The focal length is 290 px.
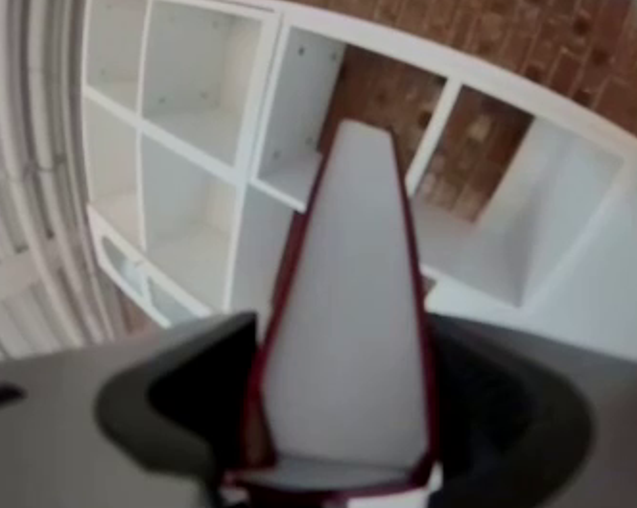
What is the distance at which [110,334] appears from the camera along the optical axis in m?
2.11

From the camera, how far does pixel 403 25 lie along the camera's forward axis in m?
0.46

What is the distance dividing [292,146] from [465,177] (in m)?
0.39

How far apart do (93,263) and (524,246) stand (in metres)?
2.16

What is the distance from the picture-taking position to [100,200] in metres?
0.84

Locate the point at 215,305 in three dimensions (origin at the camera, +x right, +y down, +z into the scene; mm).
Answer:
(-257, 136, 732)

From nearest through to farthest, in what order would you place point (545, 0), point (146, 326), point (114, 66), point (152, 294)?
point (545, 0) → point (114, 66) → point (152, 294) → point (146, 326)

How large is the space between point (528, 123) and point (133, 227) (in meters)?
1.08

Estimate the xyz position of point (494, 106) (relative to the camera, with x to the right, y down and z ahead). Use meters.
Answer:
(0.361, -0.285, 0.476)

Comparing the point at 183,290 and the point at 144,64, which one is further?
the point at 183,290

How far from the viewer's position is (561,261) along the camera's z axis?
0.31m

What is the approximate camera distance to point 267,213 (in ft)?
2.02

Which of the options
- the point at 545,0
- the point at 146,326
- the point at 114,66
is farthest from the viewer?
the point at 146,326

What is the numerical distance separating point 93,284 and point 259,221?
1800 millimetres

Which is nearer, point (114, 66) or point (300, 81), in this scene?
point (300, 81)

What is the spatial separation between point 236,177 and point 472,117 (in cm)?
48.8

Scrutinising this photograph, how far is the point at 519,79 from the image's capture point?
229mm

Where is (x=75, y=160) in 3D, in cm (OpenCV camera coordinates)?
(-123.9, -40.1, 118.0)

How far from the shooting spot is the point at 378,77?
1.774 feet

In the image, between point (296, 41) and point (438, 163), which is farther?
point (438, 163)

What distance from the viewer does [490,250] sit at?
48.3 cm

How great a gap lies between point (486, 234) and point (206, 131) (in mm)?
614

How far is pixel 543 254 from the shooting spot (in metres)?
0.36
